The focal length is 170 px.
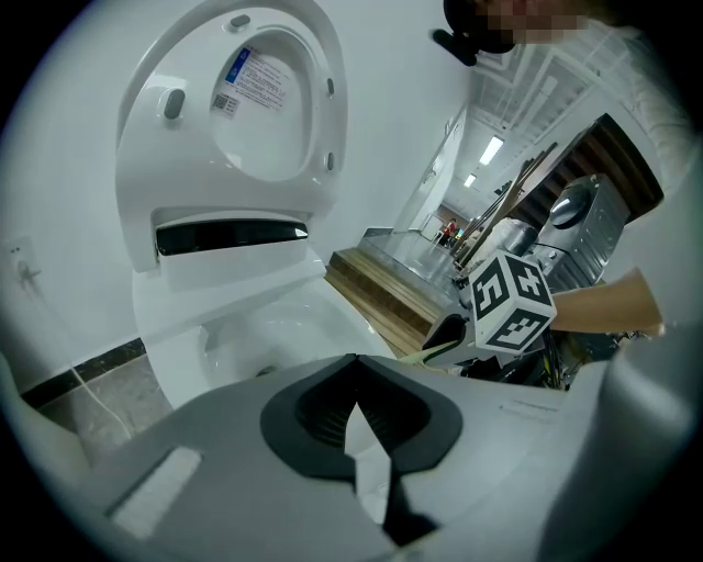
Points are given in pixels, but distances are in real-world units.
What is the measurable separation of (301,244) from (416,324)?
0.872m

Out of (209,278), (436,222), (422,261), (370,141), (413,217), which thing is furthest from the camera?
(436,222)

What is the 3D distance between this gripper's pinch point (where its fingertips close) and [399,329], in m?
0.884

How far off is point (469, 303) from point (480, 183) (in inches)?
196.11

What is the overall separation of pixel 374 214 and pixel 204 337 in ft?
4.289

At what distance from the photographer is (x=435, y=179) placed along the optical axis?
2.283 metres

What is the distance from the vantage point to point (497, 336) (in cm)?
12.6

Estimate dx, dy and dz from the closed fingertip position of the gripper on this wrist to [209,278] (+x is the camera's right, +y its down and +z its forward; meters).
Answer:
(-0.234, -0.053, 0.100)

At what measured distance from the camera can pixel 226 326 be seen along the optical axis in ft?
0.978

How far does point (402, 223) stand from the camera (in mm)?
2333

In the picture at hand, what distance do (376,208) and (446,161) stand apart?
2151 millimetres

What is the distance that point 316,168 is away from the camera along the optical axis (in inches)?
11.55

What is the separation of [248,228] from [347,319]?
0.278 meters

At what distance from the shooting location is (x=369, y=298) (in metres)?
1.049

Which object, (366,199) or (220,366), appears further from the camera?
(366,199)

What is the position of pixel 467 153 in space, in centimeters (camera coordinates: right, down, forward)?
(242.2, -268.9, 264.2)

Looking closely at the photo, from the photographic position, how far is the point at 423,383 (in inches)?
2.49

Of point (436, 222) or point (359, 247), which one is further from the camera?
point (436, 222)

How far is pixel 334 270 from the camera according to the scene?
112.5 centimetres

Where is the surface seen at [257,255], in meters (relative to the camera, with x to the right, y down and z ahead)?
(-0.175, -0.041, 0.274)

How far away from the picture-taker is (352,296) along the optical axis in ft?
3.213

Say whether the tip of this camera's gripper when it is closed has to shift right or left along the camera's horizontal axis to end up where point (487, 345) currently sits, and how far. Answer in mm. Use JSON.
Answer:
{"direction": "right", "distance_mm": 126}

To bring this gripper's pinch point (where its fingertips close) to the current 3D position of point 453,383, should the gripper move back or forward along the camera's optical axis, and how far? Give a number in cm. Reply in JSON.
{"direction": "back", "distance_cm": 5.1}

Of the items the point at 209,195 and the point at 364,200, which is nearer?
the point at 209,195

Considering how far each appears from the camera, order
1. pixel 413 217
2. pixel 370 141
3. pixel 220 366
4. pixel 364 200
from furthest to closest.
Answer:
pixel 413 217 > pixel 364 200 > pixel 370 141 > pixel 220 366

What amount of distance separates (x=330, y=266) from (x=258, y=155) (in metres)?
0.920

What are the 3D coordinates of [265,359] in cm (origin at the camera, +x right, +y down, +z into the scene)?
(-23.4, 21.4, 38.0)
